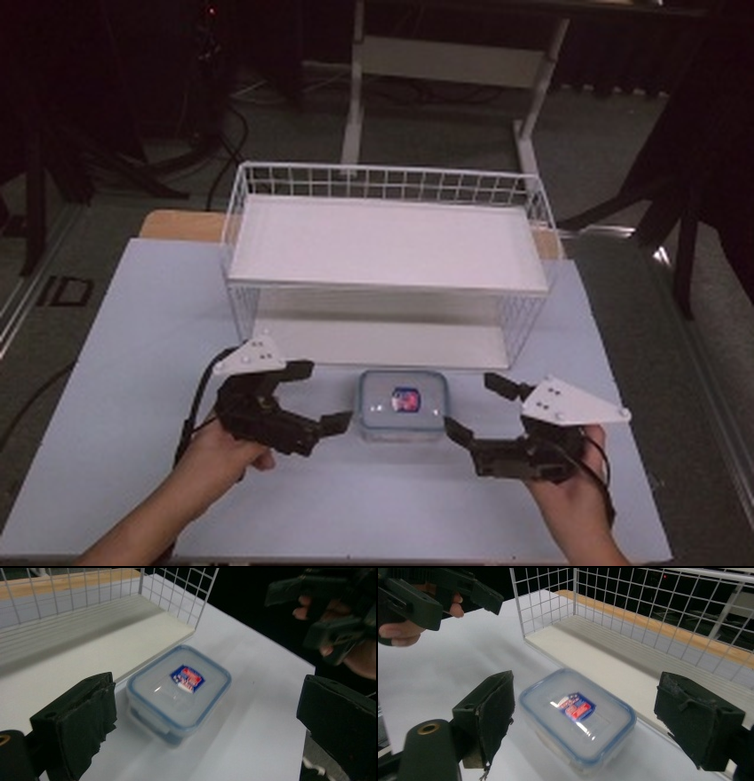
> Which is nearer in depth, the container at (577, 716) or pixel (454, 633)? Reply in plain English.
The container at (577, 716) is nearer.
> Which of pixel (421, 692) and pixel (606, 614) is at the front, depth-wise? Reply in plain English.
Pixel (421, 692) is nearer the lens.
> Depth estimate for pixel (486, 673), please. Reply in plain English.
Close to 34.1 centimetres.
